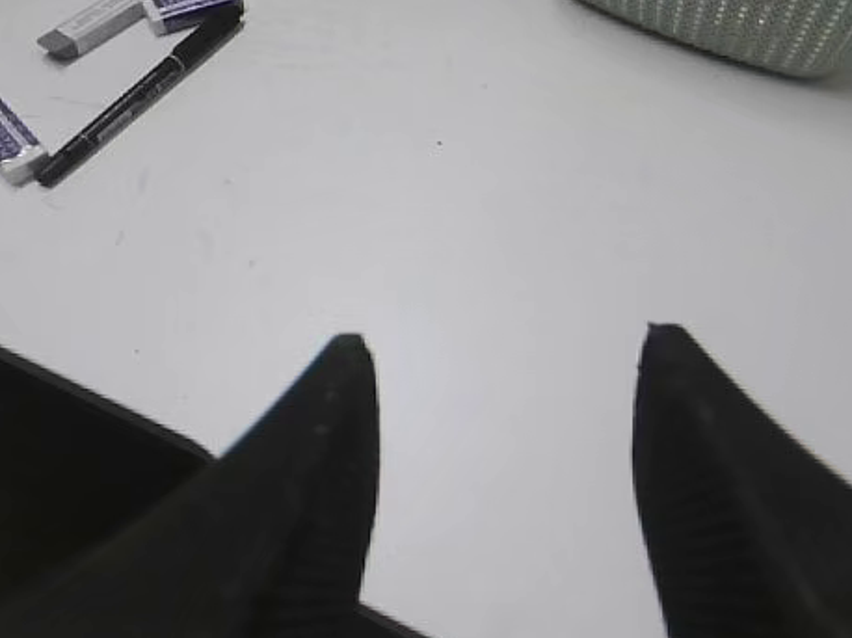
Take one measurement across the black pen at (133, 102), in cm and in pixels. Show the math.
Real size ~ 13.5 cm
Opposite edges: (43, 184), (239, 7)
Size in pixels = sqrt((239 - 43)**2 + (184 - 7)**2) = 264 px
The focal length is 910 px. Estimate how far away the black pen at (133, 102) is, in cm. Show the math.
Depth = focal length * real size / size in pixels = 910 * 13.5 / 264 = 46.5 cm
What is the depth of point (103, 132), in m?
0.43
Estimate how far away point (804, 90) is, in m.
0.49
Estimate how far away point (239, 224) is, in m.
0.41
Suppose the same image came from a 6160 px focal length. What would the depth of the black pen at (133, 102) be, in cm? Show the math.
Depth = focal length * real size / size in pixels = 6160 * 13.5 / 264 = 315.0 cm
